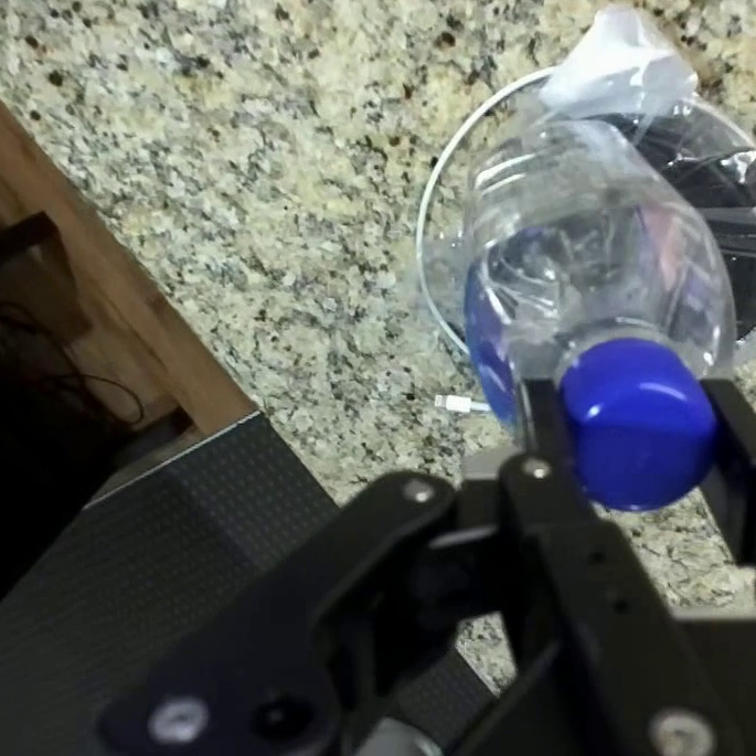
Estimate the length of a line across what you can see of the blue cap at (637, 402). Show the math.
Actual size ≈ 3.5 cm
Opposite edges: (624, 338), (659, 507)
Apparent size = sqrt((659 - 624)^2 + (507 - 338)^2) = 173 px
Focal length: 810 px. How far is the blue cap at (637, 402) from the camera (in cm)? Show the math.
Distance from the camera = focal length * actual size / apparent size = 810 * 3.5 / 173 = 16.4 cm
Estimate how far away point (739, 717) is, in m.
0.082
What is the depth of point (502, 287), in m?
0.205
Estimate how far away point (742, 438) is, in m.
0.144
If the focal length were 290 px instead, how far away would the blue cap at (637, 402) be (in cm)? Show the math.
Distance from the camera = focal length * actual size / apparent size = 290 * 3.5 / 173 = 5.9 cm
